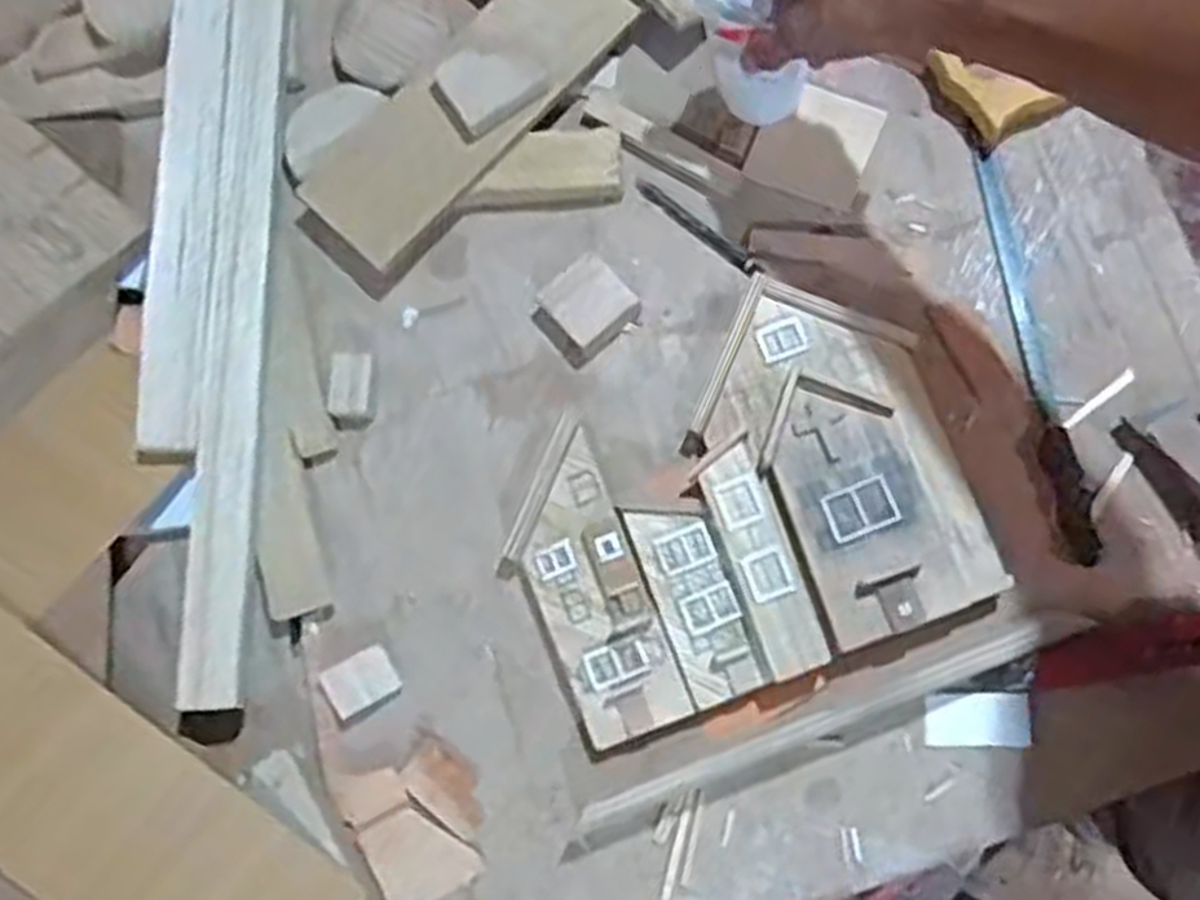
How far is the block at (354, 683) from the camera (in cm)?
63.0
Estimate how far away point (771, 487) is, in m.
0.61
